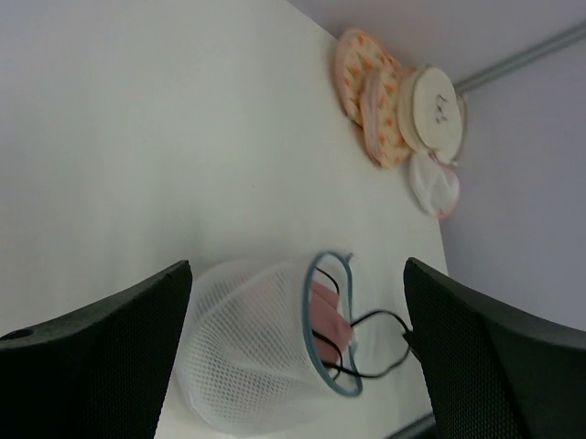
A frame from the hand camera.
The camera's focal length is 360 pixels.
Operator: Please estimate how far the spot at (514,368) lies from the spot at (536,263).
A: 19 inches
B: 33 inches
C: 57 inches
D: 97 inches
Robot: B
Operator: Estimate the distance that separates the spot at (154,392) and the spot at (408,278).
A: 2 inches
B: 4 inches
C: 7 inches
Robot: B
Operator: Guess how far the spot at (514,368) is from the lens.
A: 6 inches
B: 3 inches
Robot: B
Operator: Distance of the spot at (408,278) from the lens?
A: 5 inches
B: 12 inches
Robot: A
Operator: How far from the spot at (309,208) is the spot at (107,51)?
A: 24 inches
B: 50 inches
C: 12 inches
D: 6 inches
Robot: C
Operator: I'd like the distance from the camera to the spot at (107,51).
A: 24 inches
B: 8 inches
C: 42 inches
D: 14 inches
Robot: D
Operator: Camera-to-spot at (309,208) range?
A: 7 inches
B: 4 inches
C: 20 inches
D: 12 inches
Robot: C
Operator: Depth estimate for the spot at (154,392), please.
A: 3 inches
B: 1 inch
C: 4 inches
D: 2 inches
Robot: C
